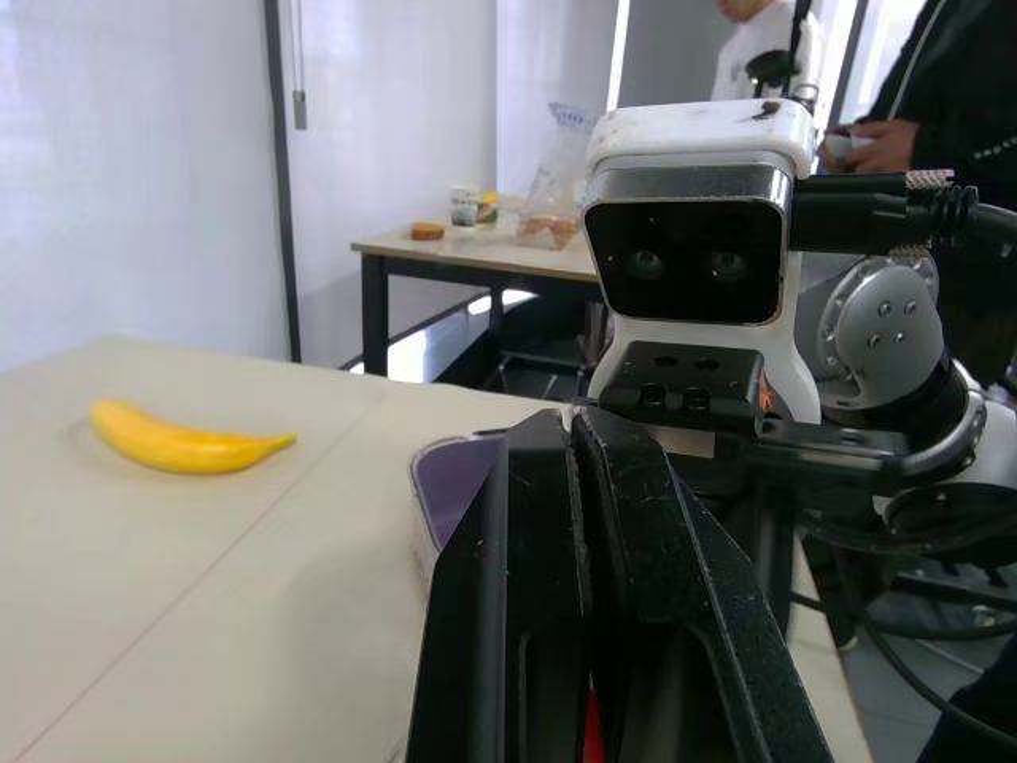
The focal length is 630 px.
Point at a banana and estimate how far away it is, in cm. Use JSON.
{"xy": [164, 445], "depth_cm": 49.5}
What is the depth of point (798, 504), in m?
0.14
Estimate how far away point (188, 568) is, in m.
0.40
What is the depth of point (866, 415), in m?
0.26
